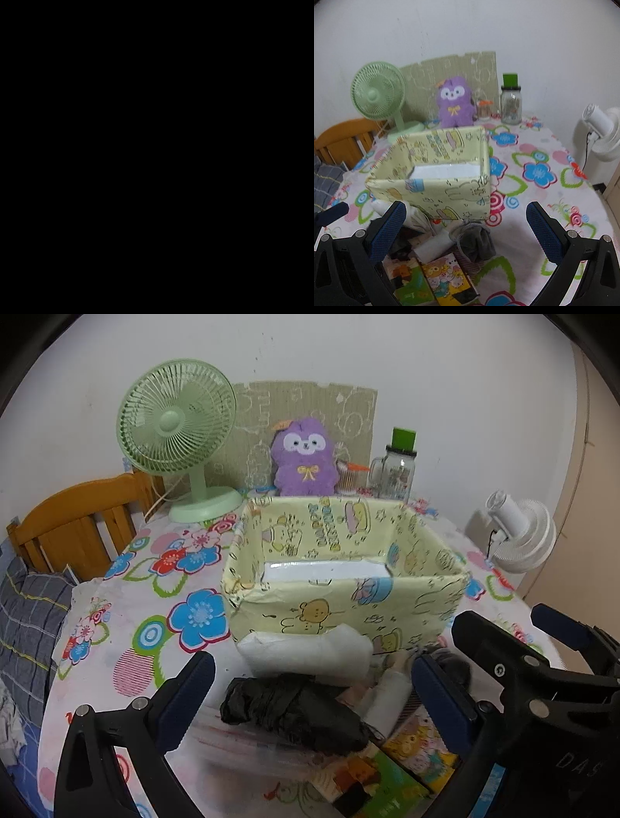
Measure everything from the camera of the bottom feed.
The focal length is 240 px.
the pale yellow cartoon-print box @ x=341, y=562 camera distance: 31.4 cm
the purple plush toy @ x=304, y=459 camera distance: 44.7 cm
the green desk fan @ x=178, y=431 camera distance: 27.6 cm
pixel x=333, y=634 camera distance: 15.1 cm
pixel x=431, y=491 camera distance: 65.0 cm
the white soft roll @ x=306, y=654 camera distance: 15.0 cm
